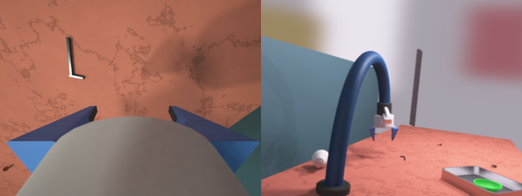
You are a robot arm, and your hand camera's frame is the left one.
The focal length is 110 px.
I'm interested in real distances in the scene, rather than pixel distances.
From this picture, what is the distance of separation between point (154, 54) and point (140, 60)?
0.063ft

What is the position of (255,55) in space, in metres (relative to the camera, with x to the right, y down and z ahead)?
(0.159, -0.053, 0.133)

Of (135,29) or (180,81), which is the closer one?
(135,29)

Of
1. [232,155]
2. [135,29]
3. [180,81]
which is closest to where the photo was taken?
[232,155]

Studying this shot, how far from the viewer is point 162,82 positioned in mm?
161

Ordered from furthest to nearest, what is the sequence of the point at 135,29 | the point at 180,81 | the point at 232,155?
1. the point at 180,81
2. the point at 135,29
3. the point at 232,155

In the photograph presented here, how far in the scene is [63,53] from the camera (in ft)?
0.498

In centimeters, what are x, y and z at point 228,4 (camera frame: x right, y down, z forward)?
(10.5, -10.0, 11.1)

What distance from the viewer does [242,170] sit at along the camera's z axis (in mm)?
317

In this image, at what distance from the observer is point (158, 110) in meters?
0.187

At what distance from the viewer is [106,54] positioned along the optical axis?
0.485 feet

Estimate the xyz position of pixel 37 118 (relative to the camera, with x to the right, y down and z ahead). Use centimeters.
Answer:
(-18.5, 4.2, 22.1)

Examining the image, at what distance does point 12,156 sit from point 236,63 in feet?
1.737

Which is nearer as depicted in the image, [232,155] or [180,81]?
[232,155]

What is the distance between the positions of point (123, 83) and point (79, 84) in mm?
72

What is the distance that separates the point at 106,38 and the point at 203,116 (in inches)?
7.78

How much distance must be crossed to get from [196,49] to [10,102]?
322 mm

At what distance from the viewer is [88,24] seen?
132mm

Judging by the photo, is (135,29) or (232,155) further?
(135,29)

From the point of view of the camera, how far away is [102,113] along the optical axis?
0.658ft

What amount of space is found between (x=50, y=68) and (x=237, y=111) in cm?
30.5

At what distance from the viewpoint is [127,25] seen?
129 millimetres

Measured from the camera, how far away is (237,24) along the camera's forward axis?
11.9 cm
